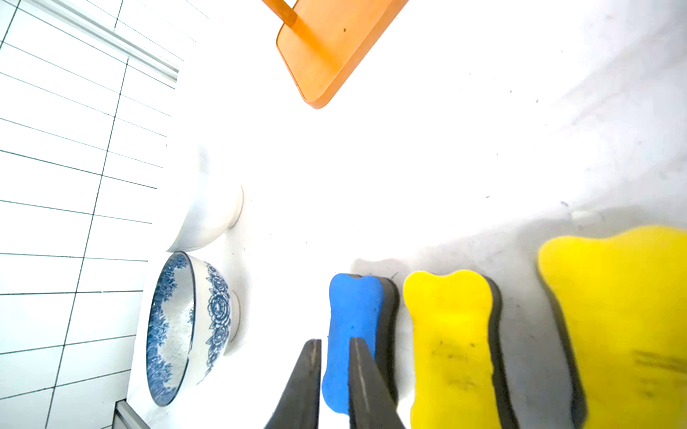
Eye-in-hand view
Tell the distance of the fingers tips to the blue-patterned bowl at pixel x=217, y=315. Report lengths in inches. Around 5.7 inches.
